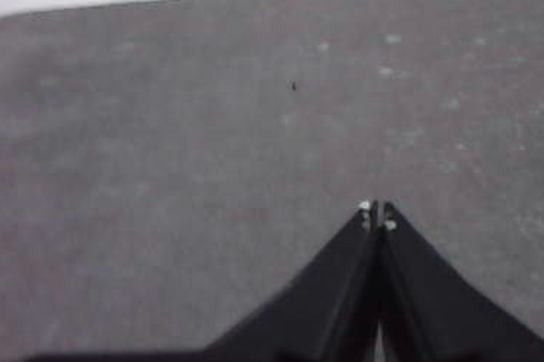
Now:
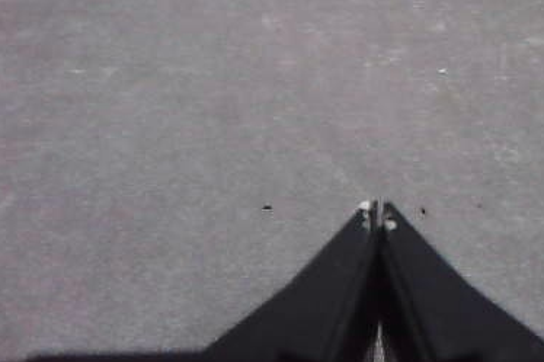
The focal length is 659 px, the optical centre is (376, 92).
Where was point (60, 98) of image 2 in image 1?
[97, 220]
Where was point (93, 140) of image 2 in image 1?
[130, 258]
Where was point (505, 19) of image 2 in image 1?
[516, 88]
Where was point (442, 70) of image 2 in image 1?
[461, 147]
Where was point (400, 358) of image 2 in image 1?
on the gripper
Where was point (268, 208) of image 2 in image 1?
hidden
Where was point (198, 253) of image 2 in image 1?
out of view
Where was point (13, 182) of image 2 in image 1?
[58, 310]
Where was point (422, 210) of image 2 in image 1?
hidden
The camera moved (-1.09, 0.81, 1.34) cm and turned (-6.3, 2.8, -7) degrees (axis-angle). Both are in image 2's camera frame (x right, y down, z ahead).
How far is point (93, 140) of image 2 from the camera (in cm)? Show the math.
In image 1: (130, 258)
Lens distortion: small
With the camera's turn undone = (130, 258) rotated by (6.3, -2.8, 7) degrees = (84, 153)
Shift in y = 153 - 140 = 13 px
Pixels from centre = 153 - 92 = 61 px
Depth = (focal length * move down - pixels from centre * move ahead) / shift = (659 * 0.81 - 61 * 1.34) / 13 = (533.79 - 81.74) / 13 = 452.05 / 13 = 34.8 cm
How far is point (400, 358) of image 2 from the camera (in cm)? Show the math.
In image 1: it moves with the camera, so can't triangulate
Depth ~ 9.9 cm
